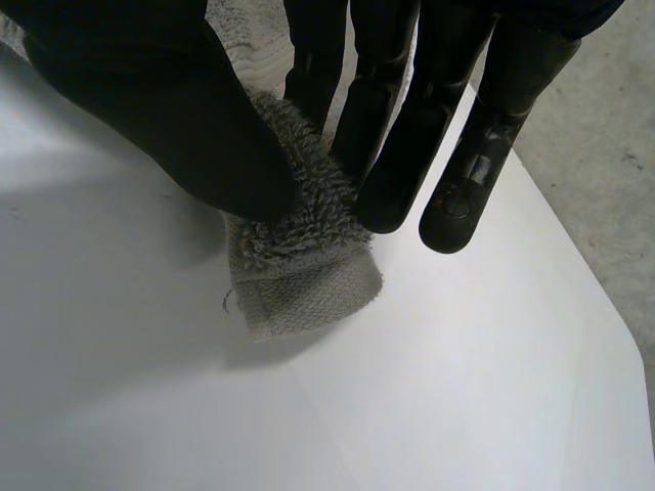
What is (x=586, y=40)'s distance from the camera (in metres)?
0.500

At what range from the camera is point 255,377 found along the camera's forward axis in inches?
5.10

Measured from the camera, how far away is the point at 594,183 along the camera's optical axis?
53.6cm

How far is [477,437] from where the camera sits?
0.630ft

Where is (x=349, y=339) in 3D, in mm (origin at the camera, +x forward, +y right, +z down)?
(165, 10, 40)

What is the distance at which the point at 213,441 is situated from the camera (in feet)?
0.365

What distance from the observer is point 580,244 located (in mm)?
563

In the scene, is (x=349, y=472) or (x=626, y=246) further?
(x=626, y=246)

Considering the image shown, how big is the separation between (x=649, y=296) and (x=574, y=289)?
186 millimetres

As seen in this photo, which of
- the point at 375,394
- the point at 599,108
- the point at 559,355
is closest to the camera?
the point at 375,394

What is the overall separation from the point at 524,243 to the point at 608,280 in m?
0.270

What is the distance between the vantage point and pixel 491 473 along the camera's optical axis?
18.8 centimetres

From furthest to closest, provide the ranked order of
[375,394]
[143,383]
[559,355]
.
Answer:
[559,355], [375,394], [143,383]

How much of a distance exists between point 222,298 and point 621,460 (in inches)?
14.26

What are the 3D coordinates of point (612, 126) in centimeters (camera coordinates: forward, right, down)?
(50.8, 36.8, -14.8)

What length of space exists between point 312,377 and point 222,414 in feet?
0.122

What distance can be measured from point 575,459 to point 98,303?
297mm

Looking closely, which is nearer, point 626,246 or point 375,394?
point 375,394

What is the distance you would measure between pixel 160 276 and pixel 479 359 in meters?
0.180

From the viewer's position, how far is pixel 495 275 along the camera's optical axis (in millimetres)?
295

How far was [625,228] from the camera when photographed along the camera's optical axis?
1.738 ft

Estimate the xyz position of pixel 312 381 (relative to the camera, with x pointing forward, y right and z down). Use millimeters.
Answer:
(143, -4, 49)

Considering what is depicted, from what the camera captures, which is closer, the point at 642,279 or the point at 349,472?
the point at 349,472
